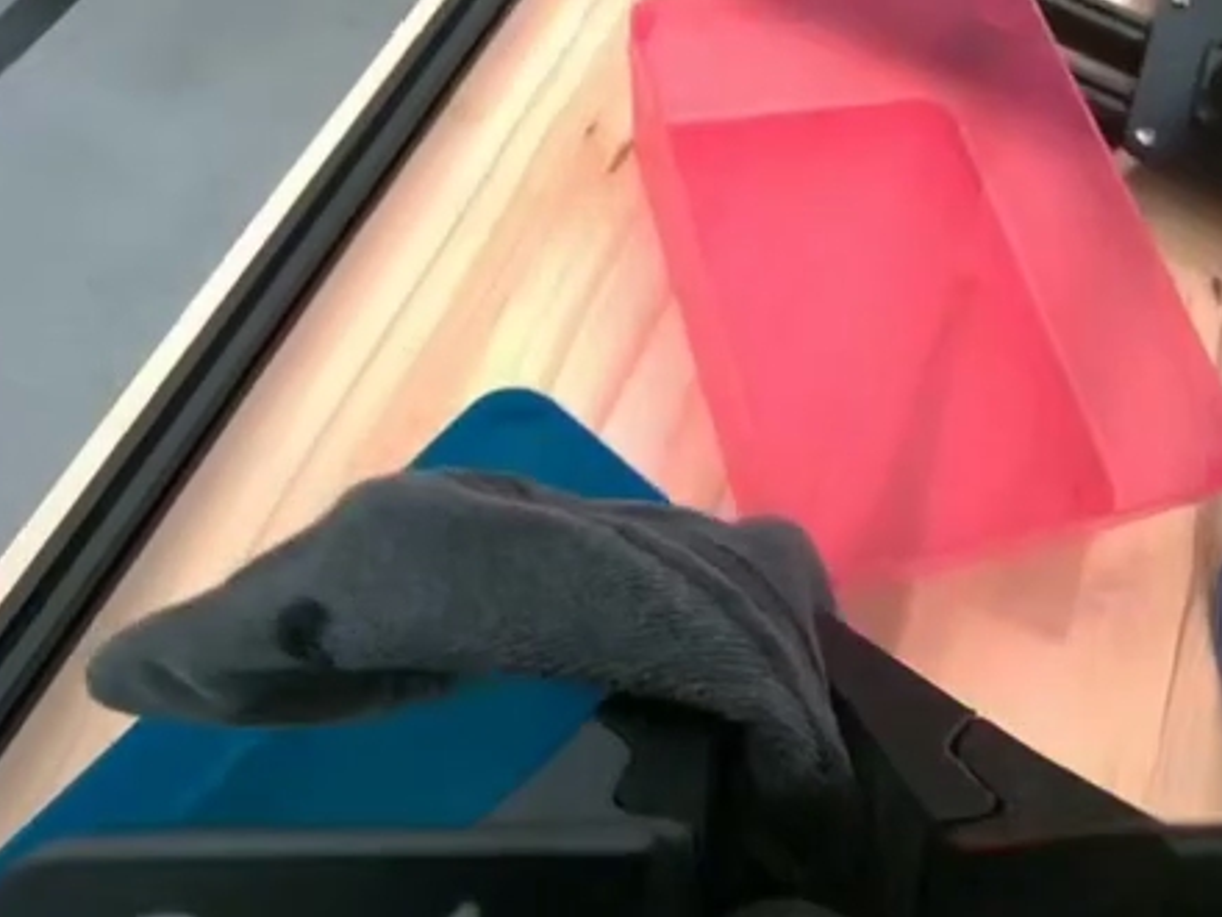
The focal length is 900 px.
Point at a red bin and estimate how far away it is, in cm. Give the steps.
Position in the image: (920, 320)
Opposite edges: (685, 314), (1125, 186)
Size in pixels = √((1125 − 685)² + (314 − 186)²) = 458 px
True size ≈ 18.8 cm
Depth = focal length × true size ÷ size in pixels = 900 × 18.8 ÷ 458 = 36.9 cm
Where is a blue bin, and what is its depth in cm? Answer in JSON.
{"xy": [309, 796], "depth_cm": 29.4}
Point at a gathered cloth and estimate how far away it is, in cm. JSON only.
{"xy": [726, 643], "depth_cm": 8.2}
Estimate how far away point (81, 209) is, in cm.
130.1
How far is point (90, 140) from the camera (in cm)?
134.2
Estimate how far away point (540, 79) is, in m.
0.42
